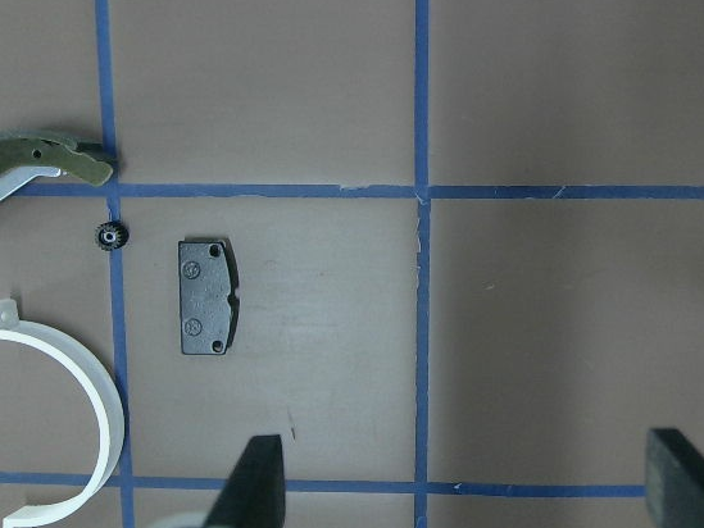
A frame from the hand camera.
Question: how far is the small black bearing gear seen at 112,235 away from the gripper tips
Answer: Approx. 0.384 m.

